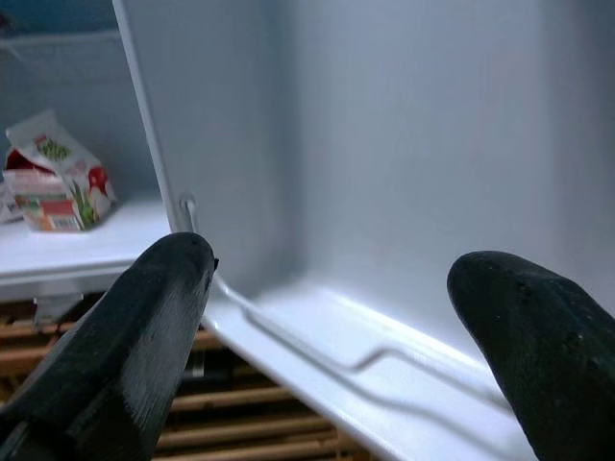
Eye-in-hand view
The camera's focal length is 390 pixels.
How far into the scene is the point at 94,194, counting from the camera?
43.4 cm
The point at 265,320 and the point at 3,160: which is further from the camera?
the point at 3,160
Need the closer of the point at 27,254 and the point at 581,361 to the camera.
the point at 581,361
